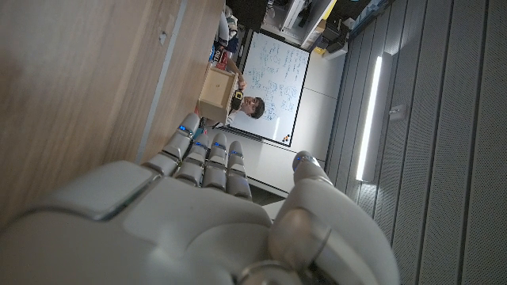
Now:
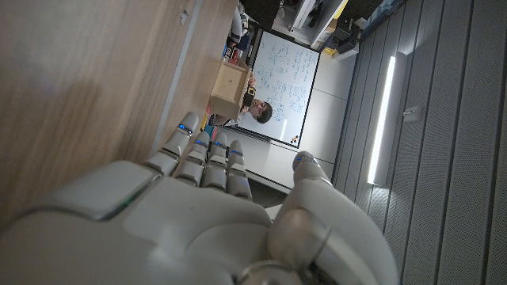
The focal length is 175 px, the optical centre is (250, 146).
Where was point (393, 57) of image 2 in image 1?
[379, 57]
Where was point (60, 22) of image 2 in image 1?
[41, 70]
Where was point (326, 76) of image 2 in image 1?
[317, 75]
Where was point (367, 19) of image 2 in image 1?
[355, 19]
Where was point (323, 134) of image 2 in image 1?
[314, 133]
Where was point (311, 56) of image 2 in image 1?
[302, 56]
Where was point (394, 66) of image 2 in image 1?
[381, 65]
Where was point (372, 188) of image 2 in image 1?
[361, 185]
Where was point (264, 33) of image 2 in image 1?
[255, 33]
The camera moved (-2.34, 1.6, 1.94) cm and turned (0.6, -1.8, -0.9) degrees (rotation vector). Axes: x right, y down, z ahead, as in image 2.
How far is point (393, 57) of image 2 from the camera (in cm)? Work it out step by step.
In image 1: (379, 57)
Lens distortion: small, but non-square pixels can throw off triangulation
Depth ≈ 171.7 cm
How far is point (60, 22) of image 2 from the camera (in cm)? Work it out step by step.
In image 1: (41, 70)
Lens distortion: small, but non-square pixels can throw off triangulation
Depth ≈ 9.0 cm
